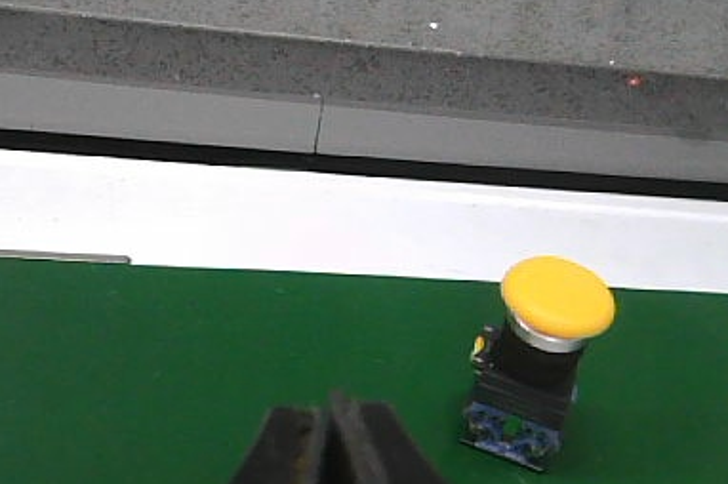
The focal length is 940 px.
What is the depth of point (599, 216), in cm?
61.6
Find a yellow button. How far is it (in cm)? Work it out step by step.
Position in the image: (559, 298)
Opposite edges: (507, 273), (611, 325)
Apparent size = sqrt((611 - 507)^2 + (325 - 273)^2) = 116 px
Actual size ≈ 3.9 cm
Depth = focal length * actual size / apparent size = 940 * 3.9 / 116 = 31.6 cm
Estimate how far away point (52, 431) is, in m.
0.340
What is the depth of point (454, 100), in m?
0.583
